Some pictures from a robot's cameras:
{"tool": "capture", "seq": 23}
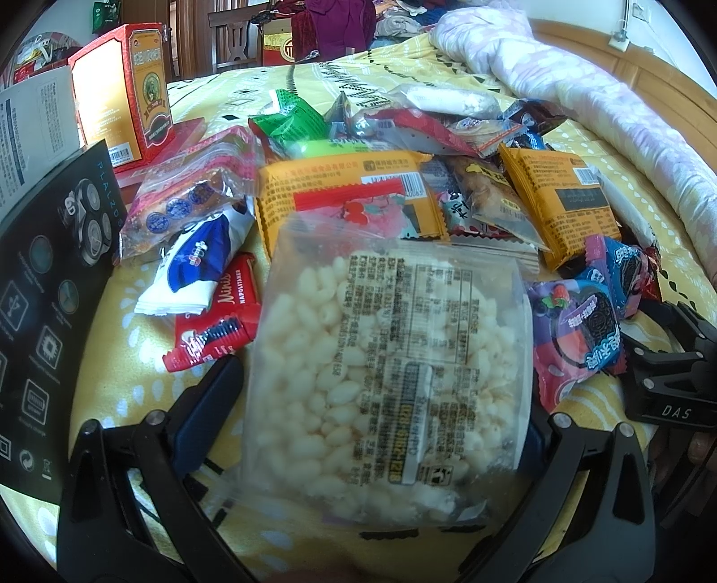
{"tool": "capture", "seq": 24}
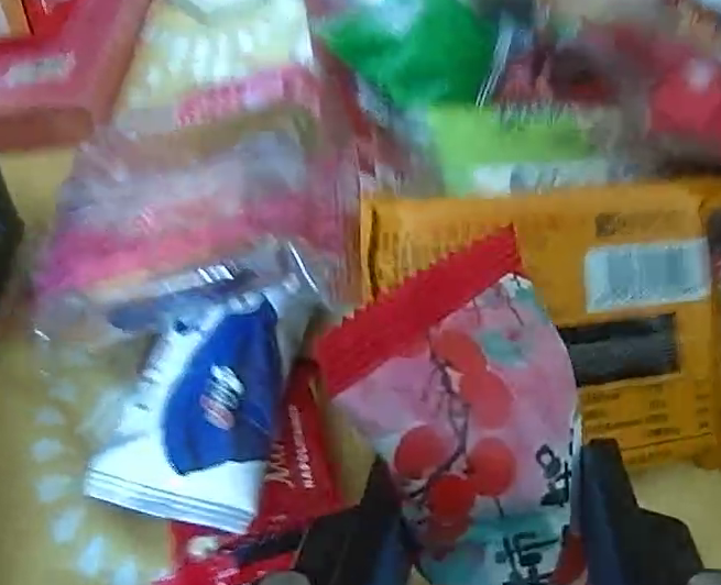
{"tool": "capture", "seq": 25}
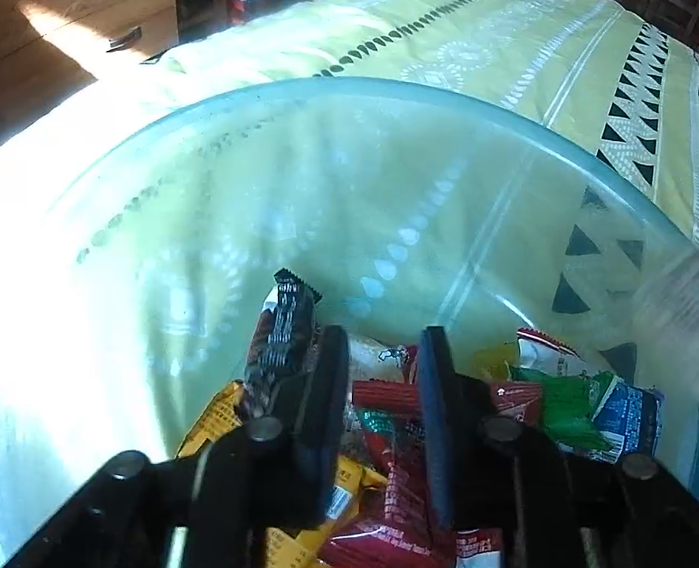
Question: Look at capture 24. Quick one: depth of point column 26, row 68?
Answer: 22.7 cm or so.

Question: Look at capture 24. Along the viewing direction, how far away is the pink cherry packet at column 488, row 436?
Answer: Roughly 9.0 cm from the viewpoint.

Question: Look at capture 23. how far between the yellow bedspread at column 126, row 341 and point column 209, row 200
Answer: 7.5 cm

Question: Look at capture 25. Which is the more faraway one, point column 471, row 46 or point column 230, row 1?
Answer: That would be point column 230, row 1.

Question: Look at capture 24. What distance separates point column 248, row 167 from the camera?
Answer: 14.6 cm from the camera.

